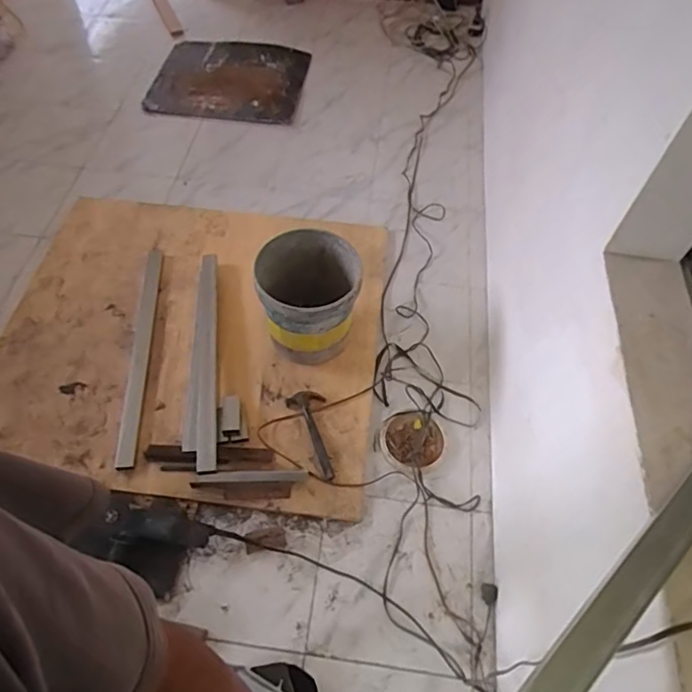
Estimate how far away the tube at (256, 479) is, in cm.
148.4
